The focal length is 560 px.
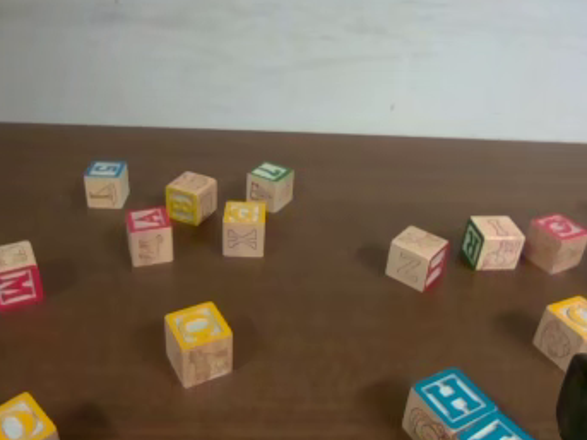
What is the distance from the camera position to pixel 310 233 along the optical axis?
0.46 metres

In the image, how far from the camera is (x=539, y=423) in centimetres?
31.4

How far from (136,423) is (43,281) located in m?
0.15

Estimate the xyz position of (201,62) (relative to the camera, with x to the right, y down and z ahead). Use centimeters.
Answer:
(-10.0, -17.0, 59.0)

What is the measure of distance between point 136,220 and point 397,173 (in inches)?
10.79

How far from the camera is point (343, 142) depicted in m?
0.61

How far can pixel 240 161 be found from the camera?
56.4 cm

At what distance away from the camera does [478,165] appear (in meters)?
0.59

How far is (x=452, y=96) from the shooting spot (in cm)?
62.2

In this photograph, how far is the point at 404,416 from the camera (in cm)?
30.0

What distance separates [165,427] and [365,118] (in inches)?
17.02

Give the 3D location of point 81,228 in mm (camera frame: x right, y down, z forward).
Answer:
(-174, 7, 444)

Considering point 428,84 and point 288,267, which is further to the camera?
point 428,84

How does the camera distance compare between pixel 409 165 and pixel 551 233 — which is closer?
pixel 551 233

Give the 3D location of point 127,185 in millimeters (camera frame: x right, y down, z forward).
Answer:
(-149, -31, 489)

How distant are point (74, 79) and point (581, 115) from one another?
1.854 ft

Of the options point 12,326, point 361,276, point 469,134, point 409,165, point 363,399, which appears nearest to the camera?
point 363,399

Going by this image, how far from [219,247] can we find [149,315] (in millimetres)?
91

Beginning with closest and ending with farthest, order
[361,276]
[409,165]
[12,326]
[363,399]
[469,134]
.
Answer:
[363,399] < [12,326] < [361,276] < [409,165] < [469,134]

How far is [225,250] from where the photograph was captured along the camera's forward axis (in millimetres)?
425

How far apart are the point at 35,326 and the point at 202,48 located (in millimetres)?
350

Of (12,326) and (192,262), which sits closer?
(12,326)

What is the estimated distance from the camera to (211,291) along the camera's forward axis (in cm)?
39.0
